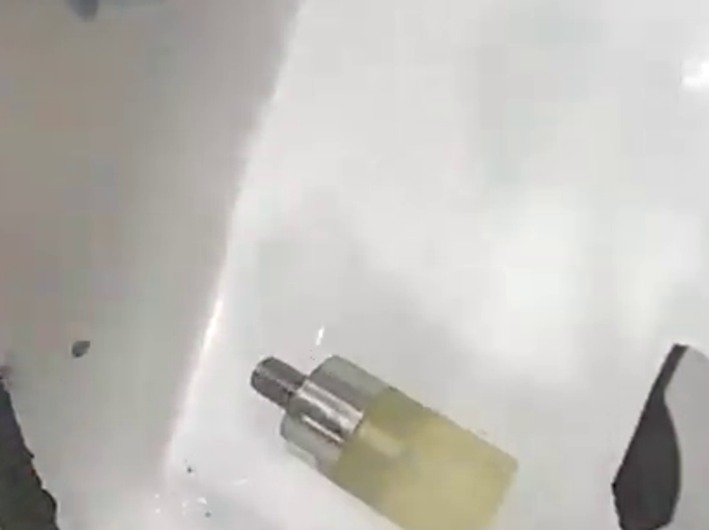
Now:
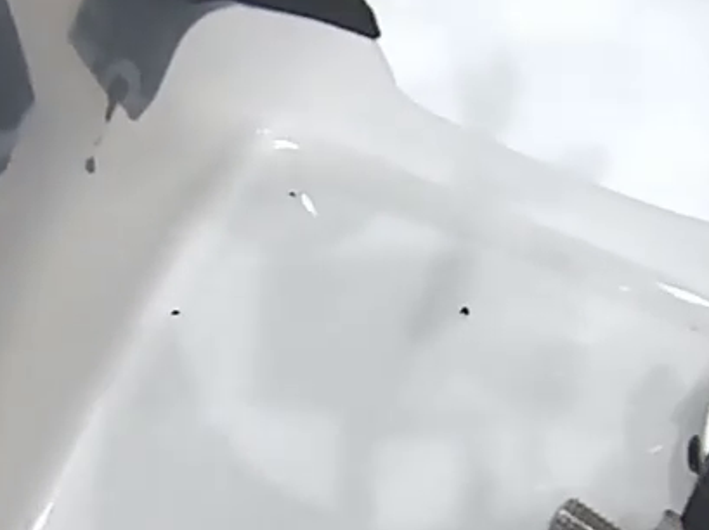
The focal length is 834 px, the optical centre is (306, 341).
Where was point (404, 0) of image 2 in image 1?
out of view
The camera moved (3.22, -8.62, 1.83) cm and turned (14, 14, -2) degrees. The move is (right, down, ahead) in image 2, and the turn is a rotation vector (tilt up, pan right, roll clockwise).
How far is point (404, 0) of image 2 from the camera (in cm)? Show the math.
In image 1: out of view, so can't triangulate
Estimated depth: about 19.8 cm
